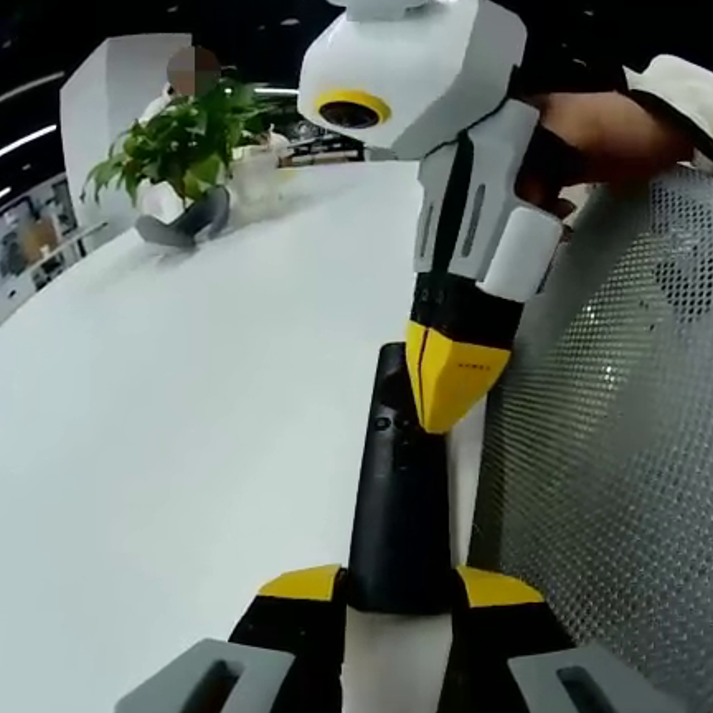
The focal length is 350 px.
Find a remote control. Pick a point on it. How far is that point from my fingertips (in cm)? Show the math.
Where the fingertips would meet: pixel (397, 527), depth ≈ 12.4 cm
Remote control: pixel (396, 495), depth ≈ 13.6 cm
Ahead = object depth − fingertip depth = 13.6 − 12.4 = 1.2 cm
Right of the fingertips ≈ 0.0 cm
Down from the fingertips ≈ -0.9 cm
Straight-line distance = √(ahead² + right² + down²) = √(1.2² + 0.0² + (-0.9)²) = 1.5 cm
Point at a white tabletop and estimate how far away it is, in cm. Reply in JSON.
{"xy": [139, 462], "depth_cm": 16.1}
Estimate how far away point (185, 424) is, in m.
0.184
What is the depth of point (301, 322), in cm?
26.2
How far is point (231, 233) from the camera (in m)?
0.483
